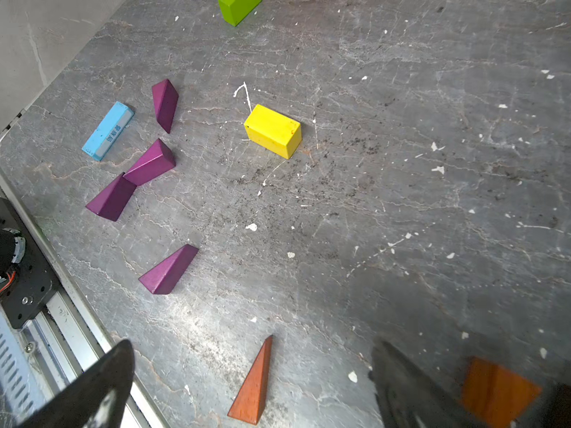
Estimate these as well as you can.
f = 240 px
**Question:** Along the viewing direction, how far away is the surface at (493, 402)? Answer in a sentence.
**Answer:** That's 18.0 centimeters.

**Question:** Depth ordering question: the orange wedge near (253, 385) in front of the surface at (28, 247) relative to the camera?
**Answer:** Yes

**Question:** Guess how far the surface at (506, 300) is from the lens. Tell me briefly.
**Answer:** Close to 22.4 centimeters.

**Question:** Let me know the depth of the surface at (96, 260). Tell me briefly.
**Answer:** Estimated at 27.7 centimeters.

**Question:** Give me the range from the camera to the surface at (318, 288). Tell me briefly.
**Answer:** Close to 24.1 centimeters.

